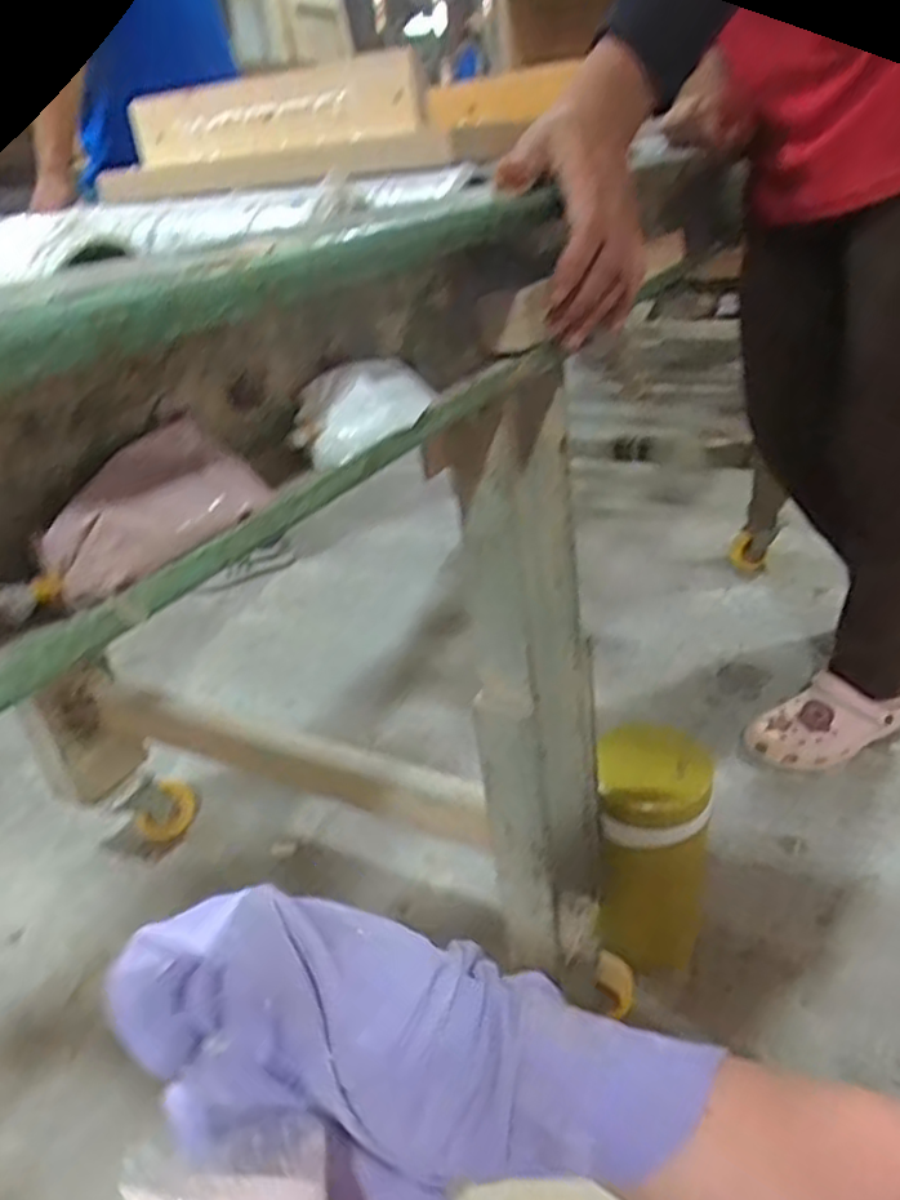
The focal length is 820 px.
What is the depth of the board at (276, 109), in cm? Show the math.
Endpoints: (133, 137), (423, 87)
True span ≈ 24.5 cm
Span in pixels = √((423 - 133)² + (137 - 87)²) = 294 px
Distance = focal length × true span / span in pixels = 820 × 24.5 / 294 = 68.3 cm
